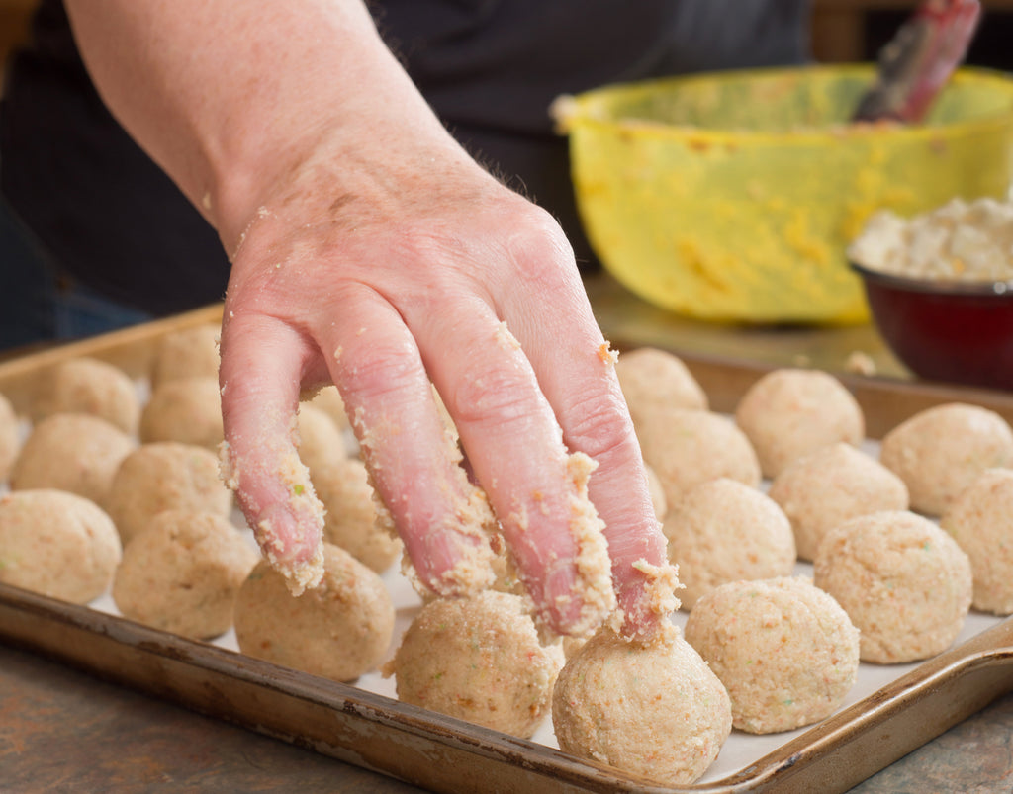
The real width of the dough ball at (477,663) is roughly 4.2cm.
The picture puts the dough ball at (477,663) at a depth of 51.2cm.
